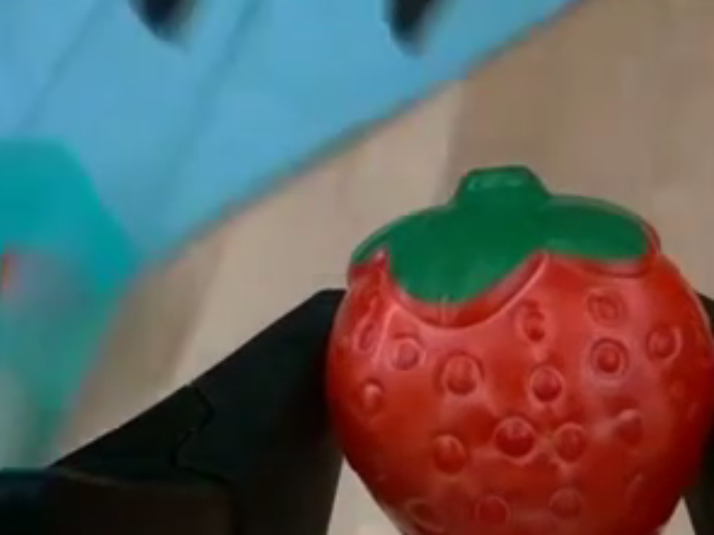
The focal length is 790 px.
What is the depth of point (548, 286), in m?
0.072
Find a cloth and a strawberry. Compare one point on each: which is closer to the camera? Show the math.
Cloth: pixel (235, 54), depth ≈ 42.3 cm
Strawberry: pixel (521, 386), depth ≈ 7.0 cm
Compare the depths: 7.0 < 42.3
Closer: strawberry
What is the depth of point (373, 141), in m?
0.375
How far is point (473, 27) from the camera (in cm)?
39.6
